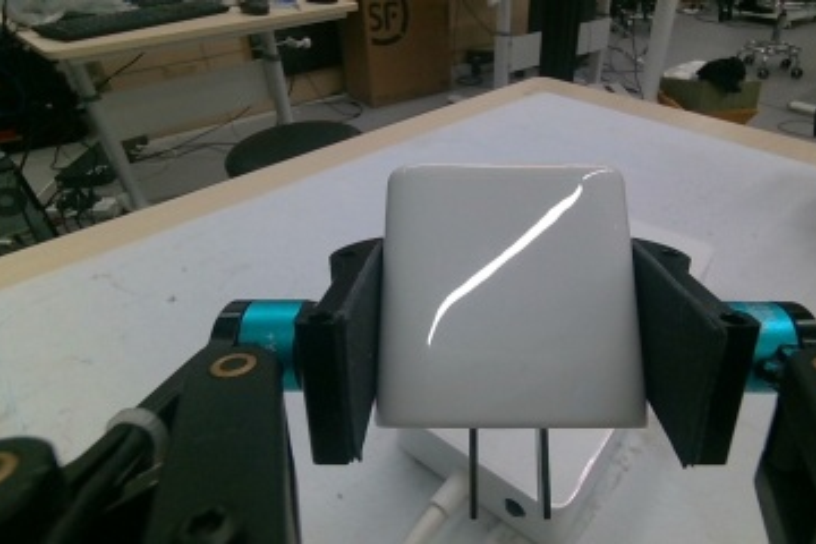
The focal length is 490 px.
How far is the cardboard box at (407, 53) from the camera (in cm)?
275.5
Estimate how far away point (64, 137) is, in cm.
223.5
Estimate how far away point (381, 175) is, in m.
0.461
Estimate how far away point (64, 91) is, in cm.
216.4
